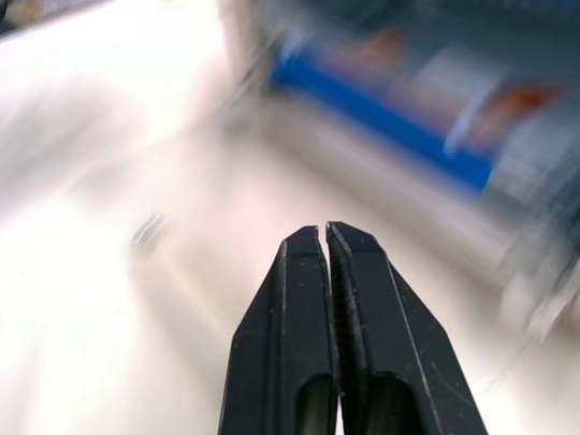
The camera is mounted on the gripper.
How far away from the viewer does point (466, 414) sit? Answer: Point (466, 414) sits about 5.6cm away.
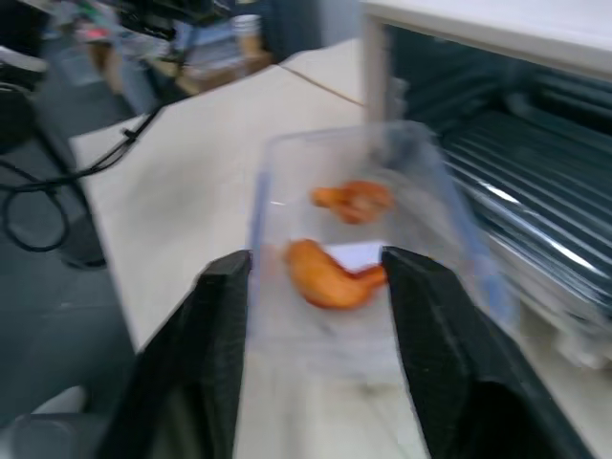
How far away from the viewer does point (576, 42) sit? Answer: Point (576, 42) sits about 19.0cm away.
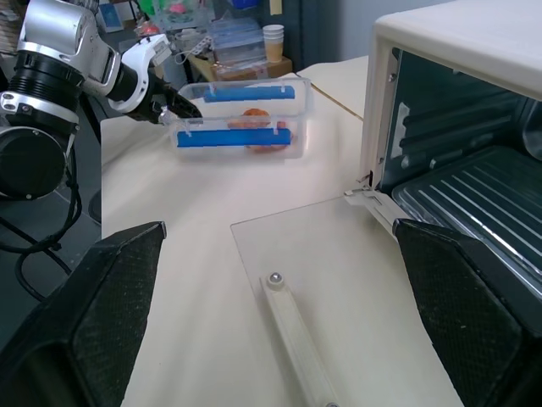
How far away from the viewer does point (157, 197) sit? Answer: Point (157, 197) sits about 41.3cm away.
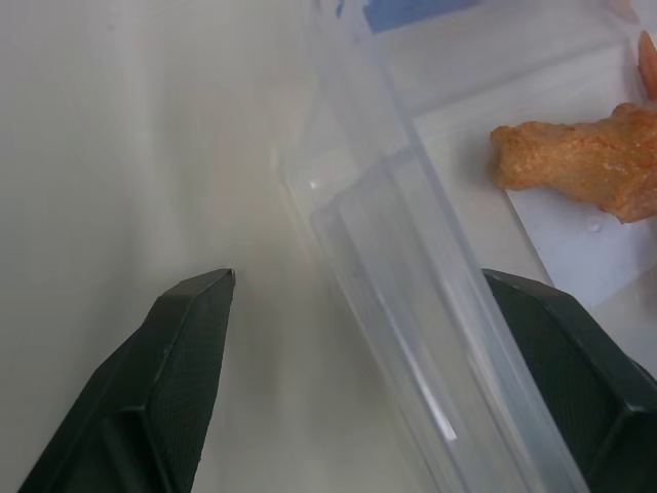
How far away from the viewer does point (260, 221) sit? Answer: Point (260, 221) sits about 11.0cm away.
